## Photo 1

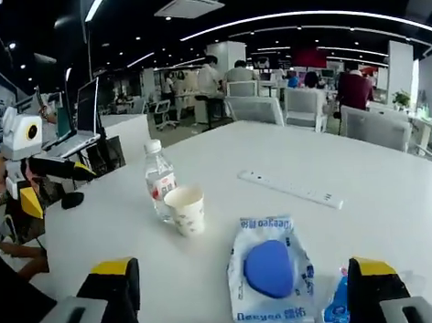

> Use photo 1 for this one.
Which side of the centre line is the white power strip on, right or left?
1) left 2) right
2
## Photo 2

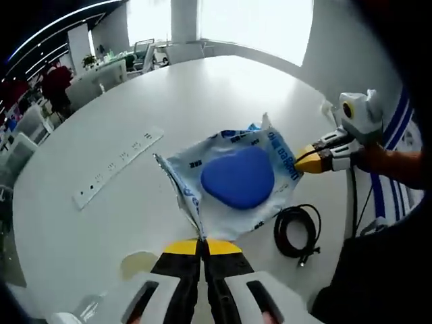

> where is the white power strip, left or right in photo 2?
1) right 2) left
2
